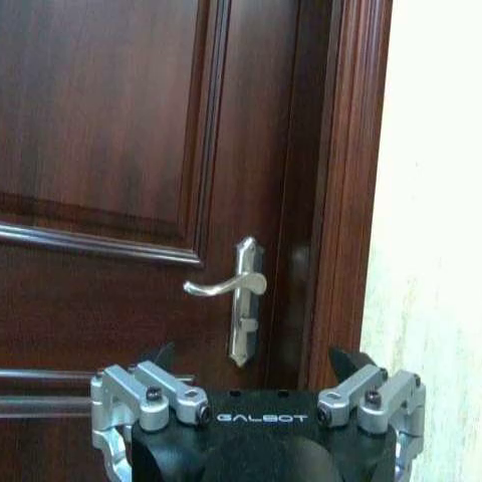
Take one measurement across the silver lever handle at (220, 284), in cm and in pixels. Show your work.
Physical size ~ 11.4 cm
Edge pixels: (184, 286), (266, 283)
Apparent size = sqrt((266 - 184)**2 + (286 - 283)**2) = 82 px
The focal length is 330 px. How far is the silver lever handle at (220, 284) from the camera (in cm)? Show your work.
Depth = focal length * physical size / apparent size = 330 * 11.4 / 82 = 45.9 cm
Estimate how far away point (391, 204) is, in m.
0.466
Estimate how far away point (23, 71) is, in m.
0.414
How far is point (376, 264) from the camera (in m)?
0.459
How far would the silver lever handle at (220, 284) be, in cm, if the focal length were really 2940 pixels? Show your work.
Depth = focal length * physical size / apparent size = 2940 * 11.4 / 82 = 408.7 cm
